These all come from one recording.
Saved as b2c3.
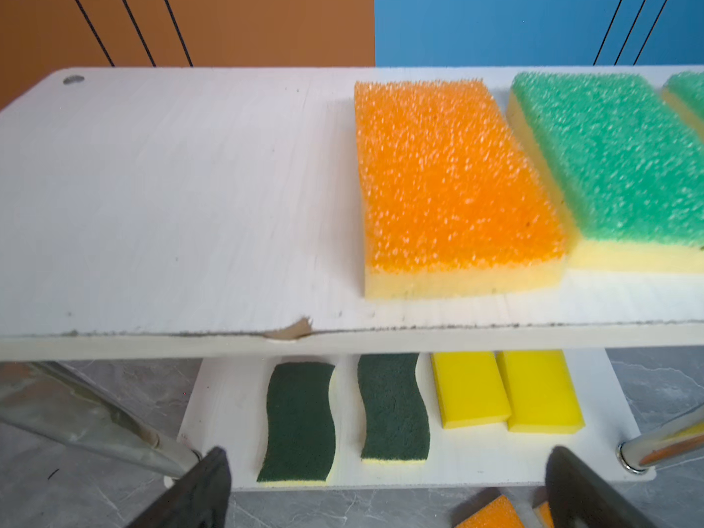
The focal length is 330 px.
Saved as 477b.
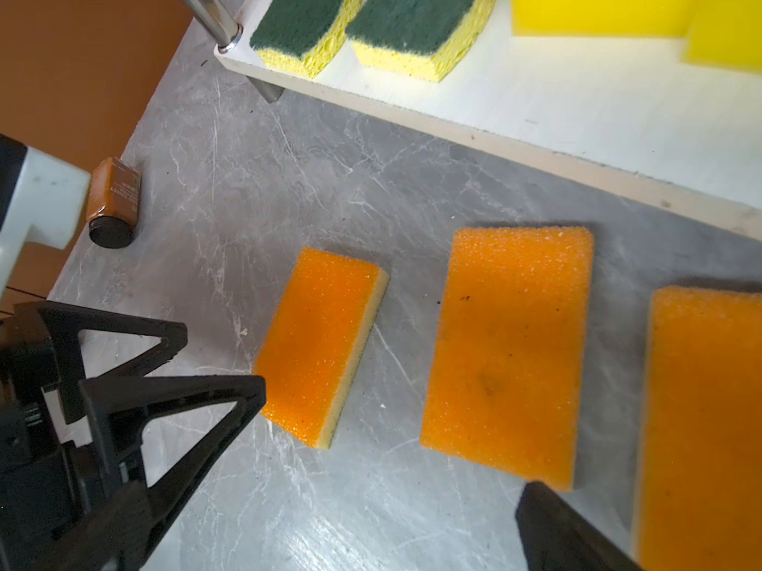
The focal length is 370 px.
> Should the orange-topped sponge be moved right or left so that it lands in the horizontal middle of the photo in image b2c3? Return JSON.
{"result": "left"}
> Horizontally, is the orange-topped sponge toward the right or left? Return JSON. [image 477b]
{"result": "right"}
